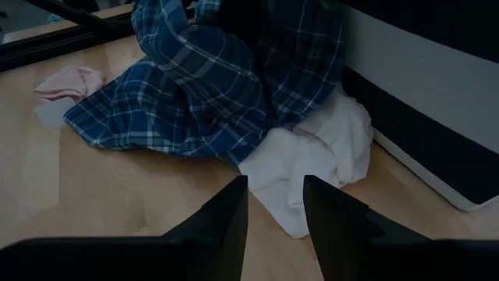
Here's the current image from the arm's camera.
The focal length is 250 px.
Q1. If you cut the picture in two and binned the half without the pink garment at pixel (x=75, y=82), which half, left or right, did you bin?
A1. right

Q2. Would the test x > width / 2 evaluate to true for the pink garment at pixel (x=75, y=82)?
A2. no

